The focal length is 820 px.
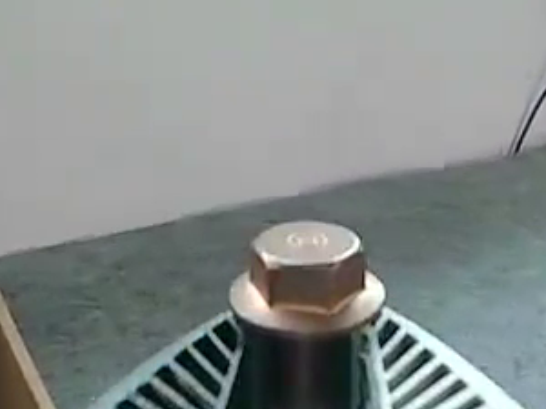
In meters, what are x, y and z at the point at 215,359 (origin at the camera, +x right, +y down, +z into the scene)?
(-0.008, 0.022, 0.118)

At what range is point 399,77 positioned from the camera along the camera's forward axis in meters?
0.571

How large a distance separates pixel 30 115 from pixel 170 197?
0.357 feet

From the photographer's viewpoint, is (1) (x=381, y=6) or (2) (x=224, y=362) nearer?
(2) (x=224, y=362)

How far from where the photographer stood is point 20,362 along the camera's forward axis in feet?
1.011

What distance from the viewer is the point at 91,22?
1.405 feet

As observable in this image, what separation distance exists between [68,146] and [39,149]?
0.016 meters

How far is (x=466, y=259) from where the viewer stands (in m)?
0.548

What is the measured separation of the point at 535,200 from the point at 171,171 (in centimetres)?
29.8

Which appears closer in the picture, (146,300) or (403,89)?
(146,300)

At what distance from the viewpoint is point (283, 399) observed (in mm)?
122

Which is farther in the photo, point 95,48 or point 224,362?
point 95,48

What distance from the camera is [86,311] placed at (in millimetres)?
443

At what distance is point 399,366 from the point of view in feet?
0.353

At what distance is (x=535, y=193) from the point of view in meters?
0.647

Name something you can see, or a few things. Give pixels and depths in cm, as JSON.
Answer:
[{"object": "copper bolt", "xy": [306, 306], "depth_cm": 11.9}]

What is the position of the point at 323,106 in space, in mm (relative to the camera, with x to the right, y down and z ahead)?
(33, -66, 546)

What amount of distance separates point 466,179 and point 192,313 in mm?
292
